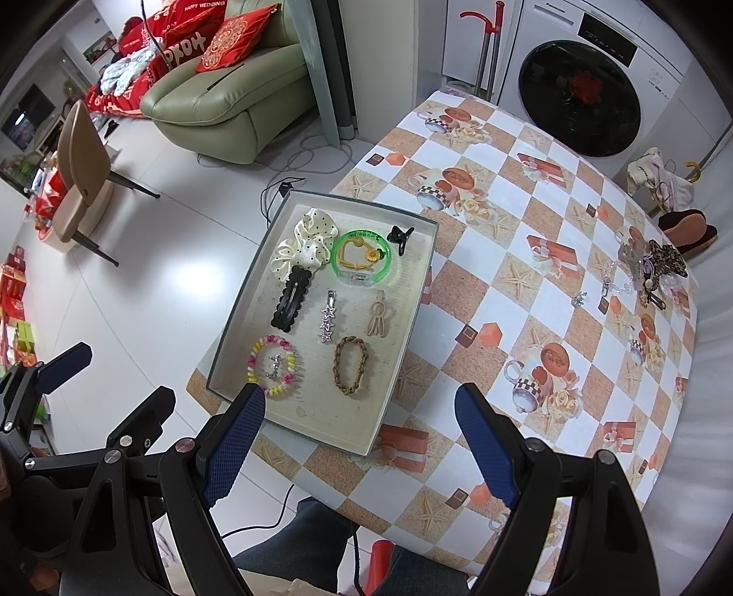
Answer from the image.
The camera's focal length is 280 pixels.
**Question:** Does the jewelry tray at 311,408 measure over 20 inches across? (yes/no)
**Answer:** no

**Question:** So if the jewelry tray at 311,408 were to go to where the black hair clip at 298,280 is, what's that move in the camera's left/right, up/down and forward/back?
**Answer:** 0.7 inches to the left; 6.0 inches up; 0.9 inches forward

